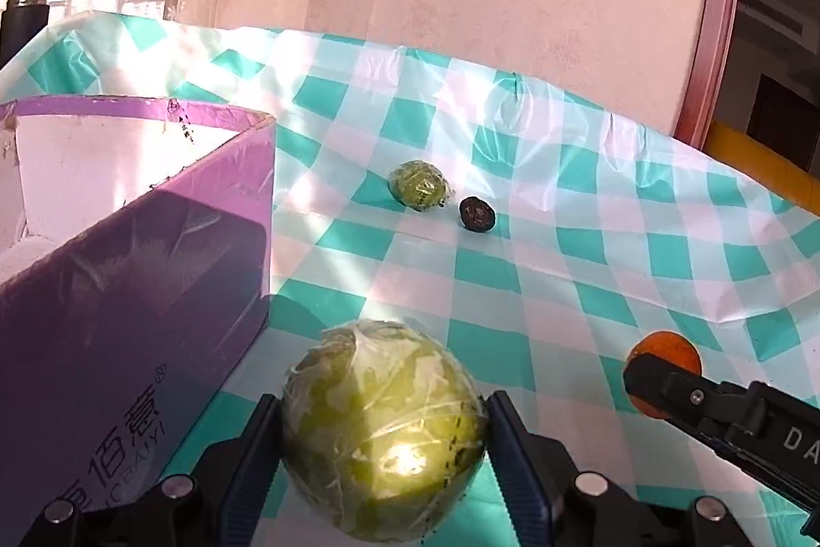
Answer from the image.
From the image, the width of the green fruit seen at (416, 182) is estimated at 0.057 meters.
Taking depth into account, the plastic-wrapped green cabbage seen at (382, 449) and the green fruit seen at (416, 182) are 0.380 meters apart.
